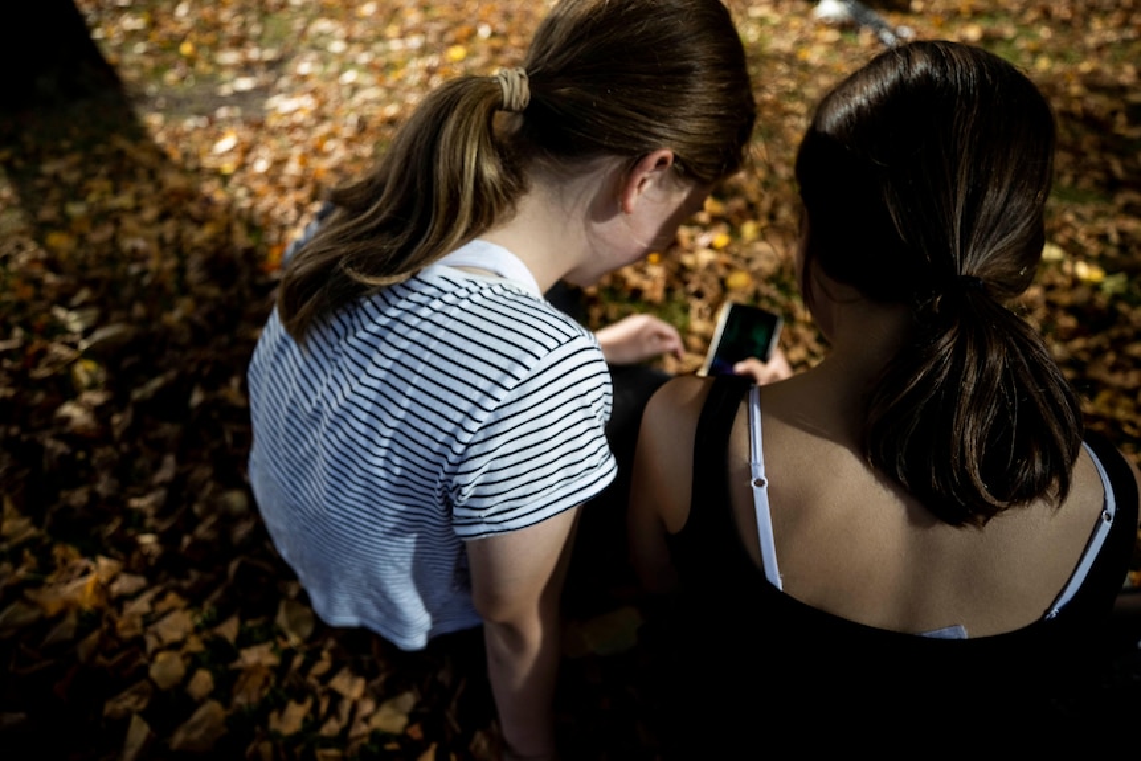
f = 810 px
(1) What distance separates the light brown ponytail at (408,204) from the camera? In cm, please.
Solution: 63.7
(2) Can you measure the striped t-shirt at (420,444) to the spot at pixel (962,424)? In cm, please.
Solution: 36.2
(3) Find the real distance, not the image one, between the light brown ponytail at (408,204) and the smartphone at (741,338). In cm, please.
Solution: 49.4
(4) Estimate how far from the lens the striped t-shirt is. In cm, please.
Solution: 57.1
